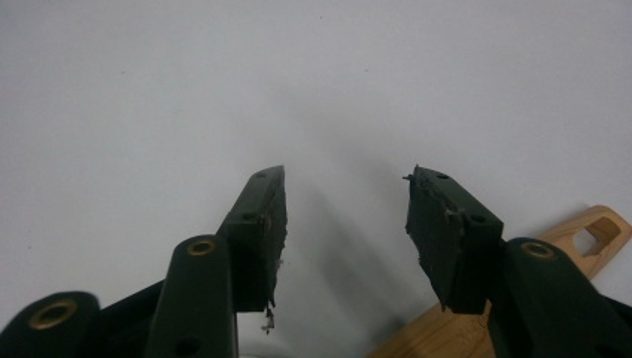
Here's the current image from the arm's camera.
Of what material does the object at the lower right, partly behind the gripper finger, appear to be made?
It appears to be made of wood.
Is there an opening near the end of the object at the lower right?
Yes, there is.
Checking: how far is pixel (248, 99) from my camera right now in cm? Leave out the unit.
17.2
Of pixel (227, 309) and the wooden handle at pixel (589, 230), which is a longer way from the camera?
wooden handle at pixel (589, 230)
distance pixel (227, 309) and the wooden handle at pixel (589, 230)
Answer in cm. Leave out the unit.
14.7
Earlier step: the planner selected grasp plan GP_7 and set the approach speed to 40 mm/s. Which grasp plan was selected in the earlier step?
GP_7
Find the distance between pixel (503, 145) and the camera. Answer in cm. Leave out the unit.
15.5
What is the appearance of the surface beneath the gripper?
Plain and white
